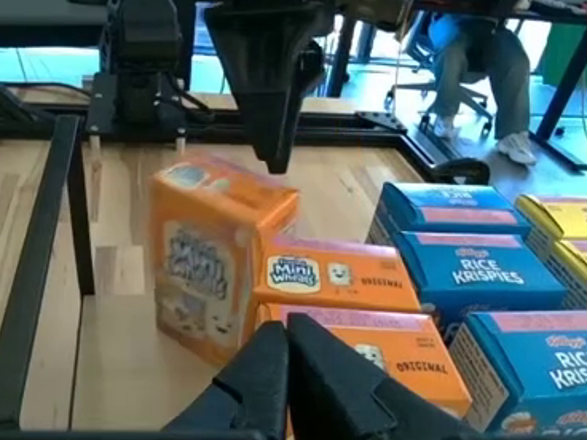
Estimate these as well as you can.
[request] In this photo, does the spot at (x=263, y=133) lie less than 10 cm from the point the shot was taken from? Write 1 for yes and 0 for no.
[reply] 0
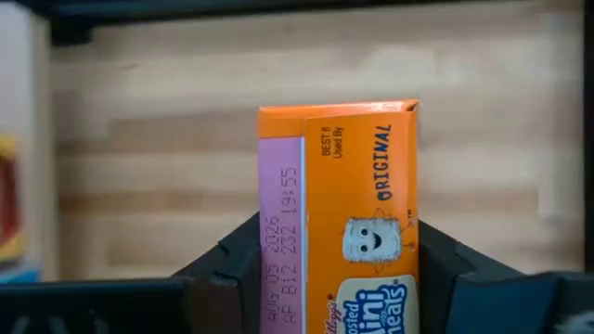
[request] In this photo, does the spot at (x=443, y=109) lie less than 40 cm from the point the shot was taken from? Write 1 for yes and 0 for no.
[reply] 1
